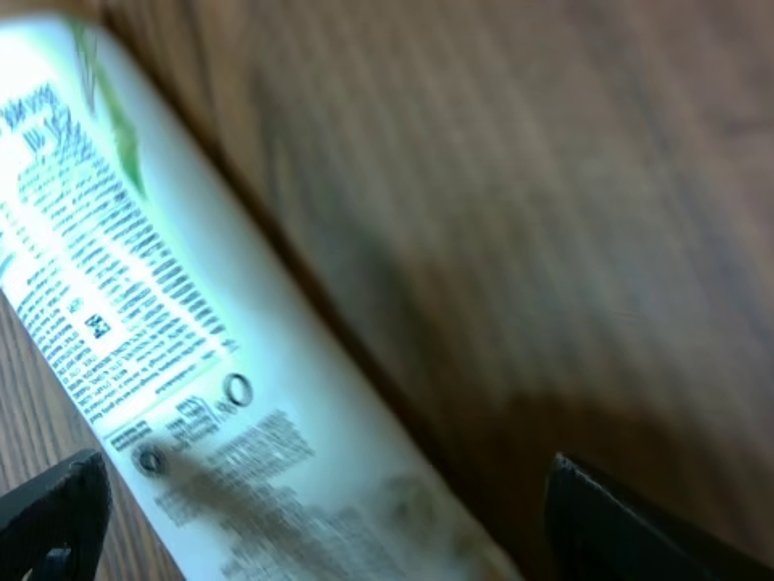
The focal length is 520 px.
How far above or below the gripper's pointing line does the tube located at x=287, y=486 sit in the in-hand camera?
down: 0.1 inches

